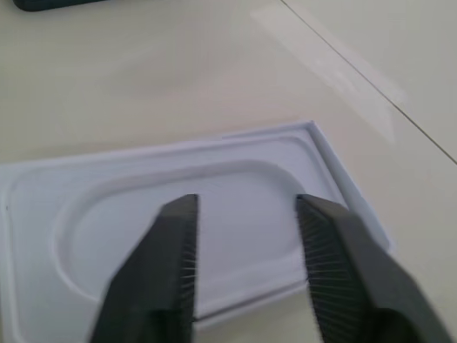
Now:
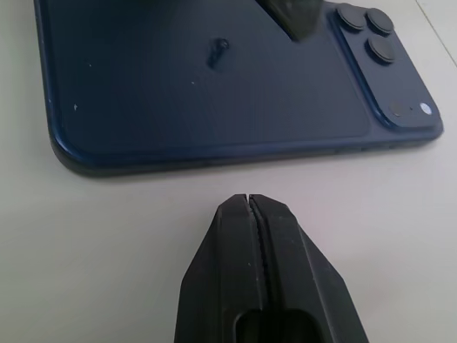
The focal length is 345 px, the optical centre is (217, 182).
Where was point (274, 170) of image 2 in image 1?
[102, 17]
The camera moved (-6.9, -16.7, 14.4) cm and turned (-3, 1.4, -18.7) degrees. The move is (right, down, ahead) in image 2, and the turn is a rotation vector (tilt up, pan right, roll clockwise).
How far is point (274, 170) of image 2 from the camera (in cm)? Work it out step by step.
Same point in image 1: (102, 17)
Lens distortion: small
With the camera's turn undone = (102, 17) rotated by (3, -1.4, 18.7) degrees = (153, -38)
Shift in y = -38 - 170 = -208 px
Pixels from centre = -38 - 182 = -220 px
Depth = (focal length · move down - pixels from centre · move ahead) / shift = (345 · (-16.7) - (-220) · 14.4) / (-208) = (-5761.5 - (-3168)) / (-208) = -2593.5 / (-208) = 12.5 cm
